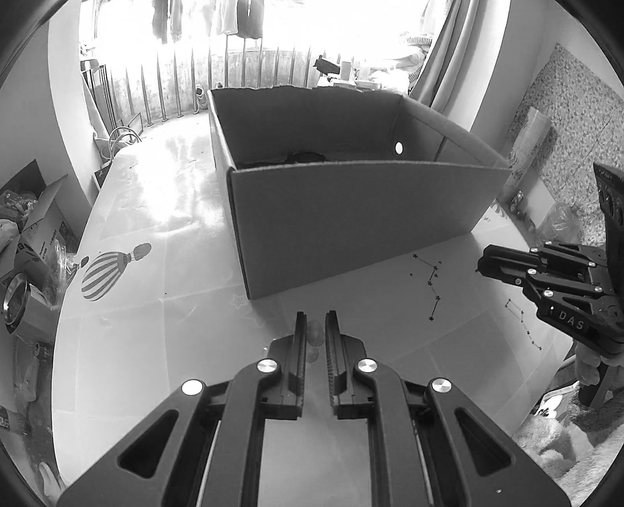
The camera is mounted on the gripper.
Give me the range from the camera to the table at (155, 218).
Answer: 0.225 m
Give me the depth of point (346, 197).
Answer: 0.130 m
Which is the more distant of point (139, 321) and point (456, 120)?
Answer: point (456, 120)
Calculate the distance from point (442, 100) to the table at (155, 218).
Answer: 1.685 m
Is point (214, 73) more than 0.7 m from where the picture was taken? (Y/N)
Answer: Y
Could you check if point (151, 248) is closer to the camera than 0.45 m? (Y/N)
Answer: Y
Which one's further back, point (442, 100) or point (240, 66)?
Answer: point (240, 66)
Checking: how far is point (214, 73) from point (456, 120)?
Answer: 1.893 m
